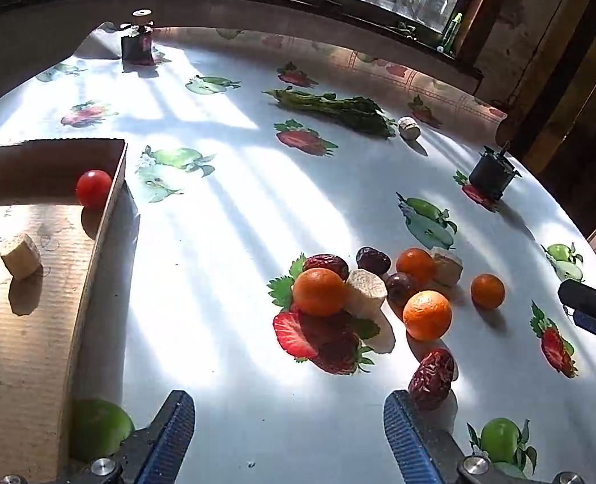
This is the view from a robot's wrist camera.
**Tell me how much more distant pixel [415, 63] is than pixel [199, 378]. I need it in centimetres. Roughly is fine.**
104 cm.

**Tell me how much more distant pixel [389, 227] is than pixel [124, 230]. I need it in centimetres. Roughly is fine.**
9 cm.

**Tell me how much more distant pixel [429, 103] is than pixel [510, 381]. I need it in centimetres. Roughly is fine.**
43 cm.

**depth from camera for pixel [440, 389]
I need it in centimetres. Roughly is fine.**
18 cm.

**What distance separates pixel [389, 227] from pixel [440, 389]? I need it in centimetres. Roughly is fine.**
17 cm.

